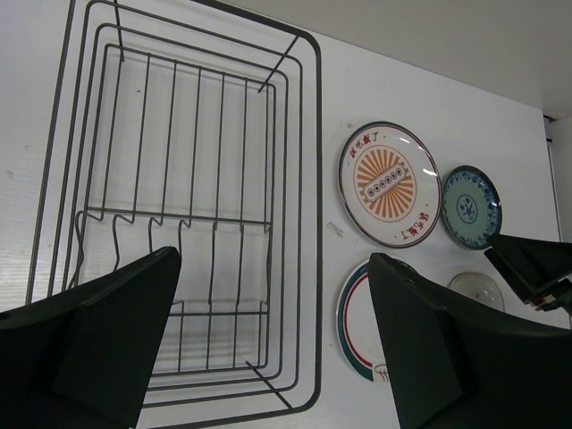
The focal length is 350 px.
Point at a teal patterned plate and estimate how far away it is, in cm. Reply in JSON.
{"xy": [471, 201], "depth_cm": 63.0}
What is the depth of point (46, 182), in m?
0.368
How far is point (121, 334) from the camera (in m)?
0.100
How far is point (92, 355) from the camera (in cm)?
8.6
